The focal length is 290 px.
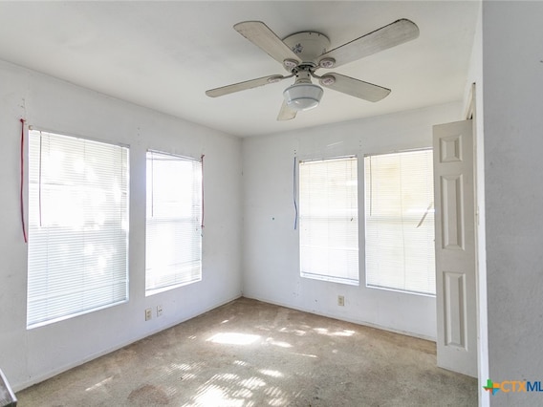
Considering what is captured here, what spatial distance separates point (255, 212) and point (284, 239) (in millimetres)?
604

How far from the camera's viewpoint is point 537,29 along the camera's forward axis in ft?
4.22

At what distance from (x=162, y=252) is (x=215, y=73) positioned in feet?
6.55

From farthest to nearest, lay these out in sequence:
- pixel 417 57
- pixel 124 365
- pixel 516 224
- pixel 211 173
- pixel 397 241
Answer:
pixel 211 173
pixel 397 241
pixel 124 365
pixel 417 57
pixel 516 224

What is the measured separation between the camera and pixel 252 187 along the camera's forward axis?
4218 mm

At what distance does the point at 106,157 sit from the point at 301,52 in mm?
1997

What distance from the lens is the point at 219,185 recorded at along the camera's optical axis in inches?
154

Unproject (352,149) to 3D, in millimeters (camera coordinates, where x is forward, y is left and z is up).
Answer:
(3442, -953, 643)

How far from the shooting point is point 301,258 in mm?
3839

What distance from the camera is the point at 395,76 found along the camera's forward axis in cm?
232

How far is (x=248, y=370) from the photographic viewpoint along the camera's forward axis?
238 centimetres

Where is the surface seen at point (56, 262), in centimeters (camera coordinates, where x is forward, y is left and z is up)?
(227, 177, -48)

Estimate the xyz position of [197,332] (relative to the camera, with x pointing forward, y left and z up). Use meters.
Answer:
(3.08, 0.81, -1.40)

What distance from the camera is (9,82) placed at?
2.01 meters

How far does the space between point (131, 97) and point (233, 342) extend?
260 centimetres

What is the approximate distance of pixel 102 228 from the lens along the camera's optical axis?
2.57m

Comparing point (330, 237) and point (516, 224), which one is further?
point (330, 237)

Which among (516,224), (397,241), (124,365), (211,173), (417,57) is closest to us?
(516,224)

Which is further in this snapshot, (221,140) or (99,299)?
(221,140)

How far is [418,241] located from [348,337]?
1.25m

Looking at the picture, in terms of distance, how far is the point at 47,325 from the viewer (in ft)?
7.16

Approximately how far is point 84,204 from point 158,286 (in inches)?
46.5

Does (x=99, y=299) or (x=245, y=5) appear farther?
(x=99, y=299)
